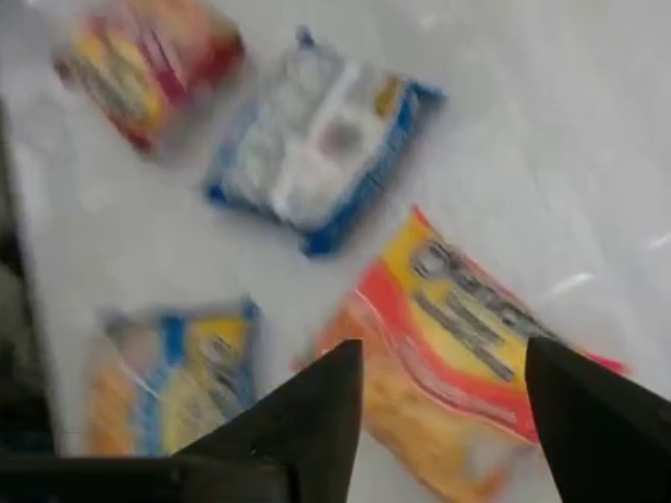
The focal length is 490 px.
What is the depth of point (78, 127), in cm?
39.7
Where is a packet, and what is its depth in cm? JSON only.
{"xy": [312, 148], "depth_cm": 29.6}
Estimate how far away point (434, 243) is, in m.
0.27
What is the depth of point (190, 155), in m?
0.36
